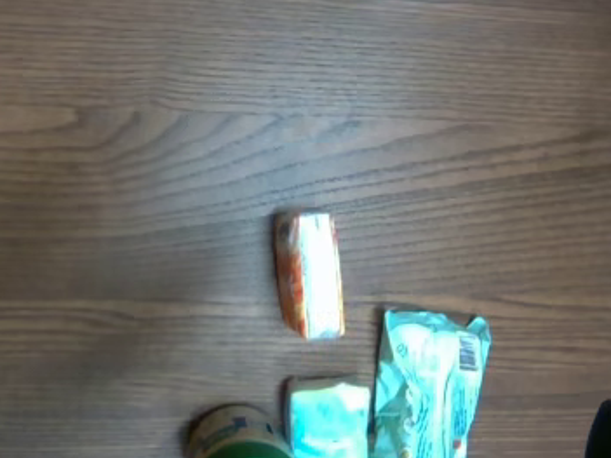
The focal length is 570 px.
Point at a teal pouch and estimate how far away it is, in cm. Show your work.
Pixel: (432, 349)
Edge pixels: (376, 399), (476, 411)
Apparent span = √((476 − 376)² + (411 − 399)²) = 101 px
Physical span ≈ 6.4 cm
Distance = focal length × physical span ÷ apparent span = 570 × 6.4 ÷ 101 = 36.1 cm
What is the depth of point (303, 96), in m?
0.377
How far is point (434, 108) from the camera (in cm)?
38.8
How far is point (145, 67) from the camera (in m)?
0.363
